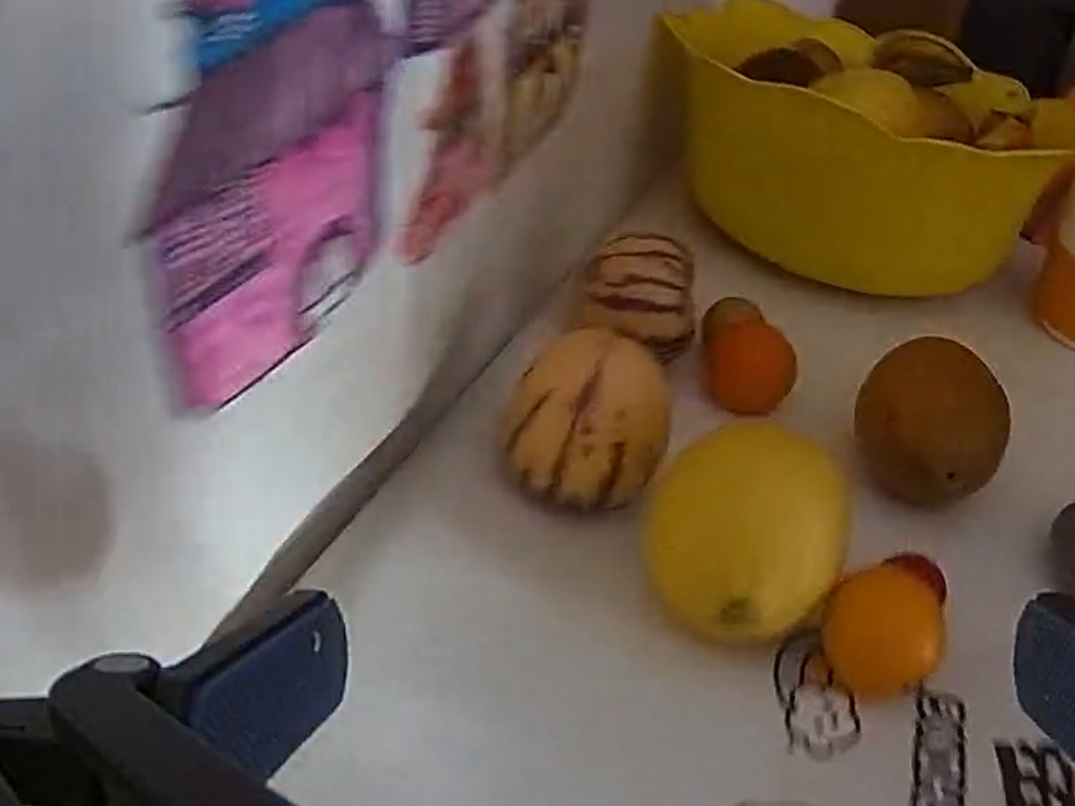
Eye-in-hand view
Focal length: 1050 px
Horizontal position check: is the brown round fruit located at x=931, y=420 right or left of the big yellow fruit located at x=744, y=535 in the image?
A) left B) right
B

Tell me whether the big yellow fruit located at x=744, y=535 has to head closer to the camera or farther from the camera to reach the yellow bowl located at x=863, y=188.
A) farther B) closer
A

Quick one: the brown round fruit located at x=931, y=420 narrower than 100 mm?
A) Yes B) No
A

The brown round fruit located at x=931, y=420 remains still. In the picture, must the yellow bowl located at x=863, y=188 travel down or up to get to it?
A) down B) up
A

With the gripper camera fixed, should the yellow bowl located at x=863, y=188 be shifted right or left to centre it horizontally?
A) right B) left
B

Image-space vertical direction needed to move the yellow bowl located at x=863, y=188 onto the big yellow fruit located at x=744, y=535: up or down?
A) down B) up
A

